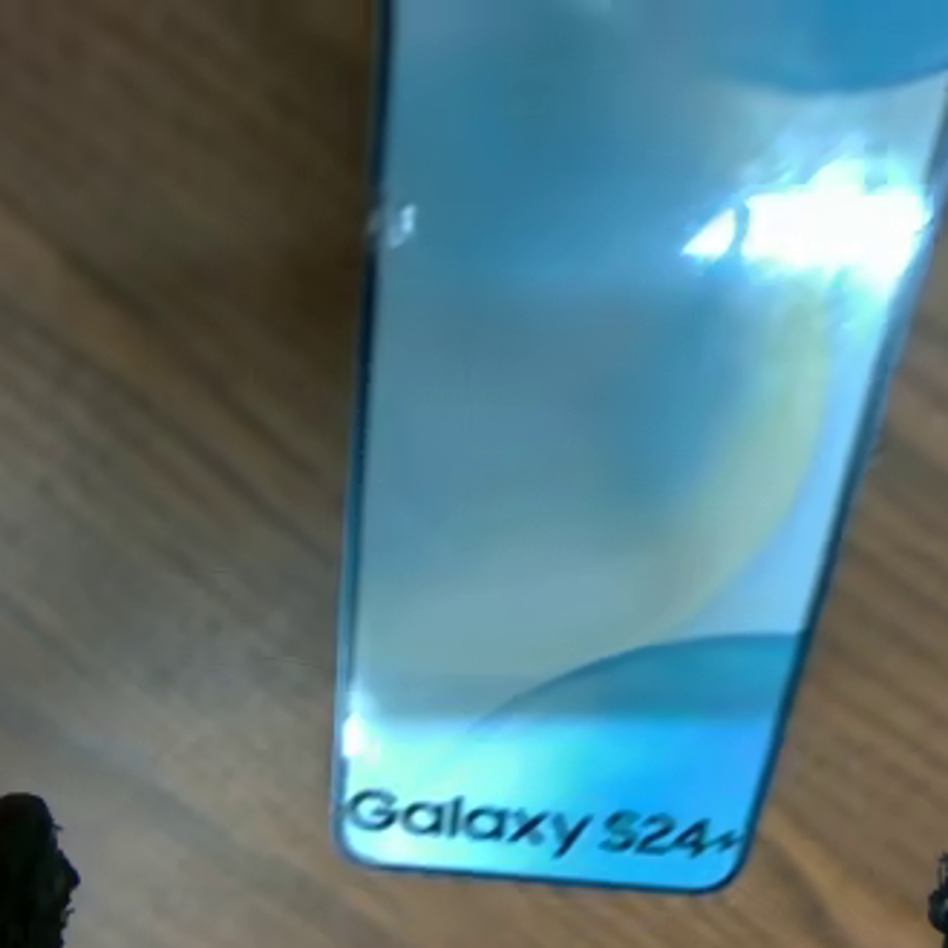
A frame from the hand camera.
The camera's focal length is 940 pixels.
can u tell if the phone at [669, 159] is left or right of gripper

Right.

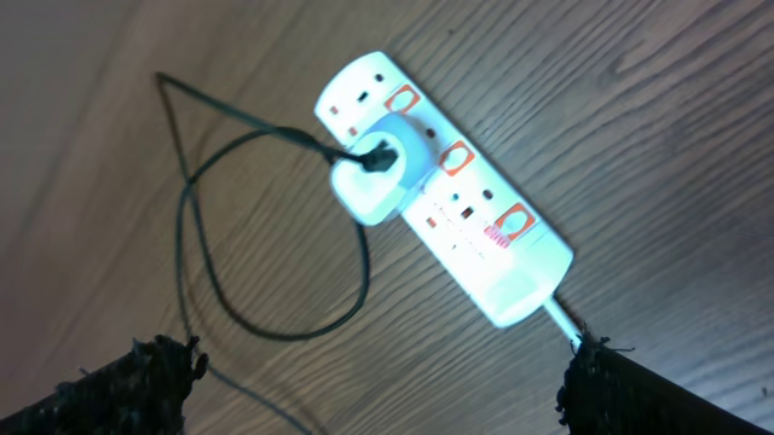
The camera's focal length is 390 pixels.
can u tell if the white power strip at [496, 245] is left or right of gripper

Right.

